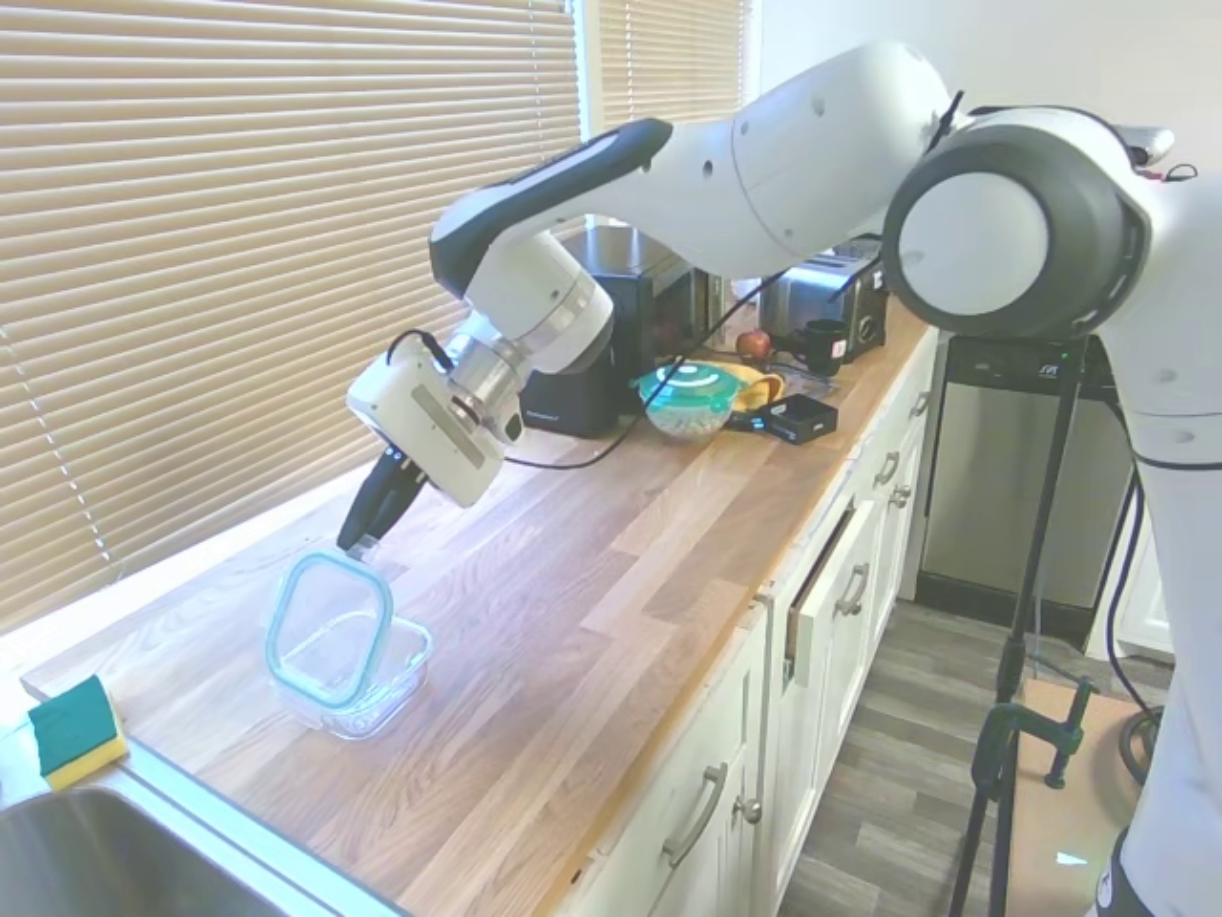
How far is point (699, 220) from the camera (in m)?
0.510
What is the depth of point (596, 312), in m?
0.673
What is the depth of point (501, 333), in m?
0.676
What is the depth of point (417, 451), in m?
0.707
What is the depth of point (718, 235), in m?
0.510
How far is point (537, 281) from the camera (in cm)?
64.1
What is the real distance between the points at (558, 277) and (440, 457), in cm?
21.2
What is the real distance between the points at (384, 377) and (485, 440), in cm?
14.8
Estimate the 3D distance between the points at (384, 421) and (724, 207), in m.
0.345
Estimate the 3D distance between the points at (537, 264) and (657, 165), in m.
0.161
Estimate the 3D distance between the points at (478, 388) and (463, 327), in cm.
6.7
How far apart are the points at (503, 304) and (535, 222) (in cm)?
8.8
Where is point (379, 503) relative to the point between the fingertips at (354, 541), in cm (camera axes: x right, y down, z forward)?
2.5, -3.6, -0.6
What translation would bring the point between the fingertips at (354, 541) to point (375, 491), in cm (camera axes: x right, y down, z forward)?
2.1, -4.6, -0.4
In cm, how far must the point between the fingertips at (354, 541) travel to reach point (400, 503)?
5.4
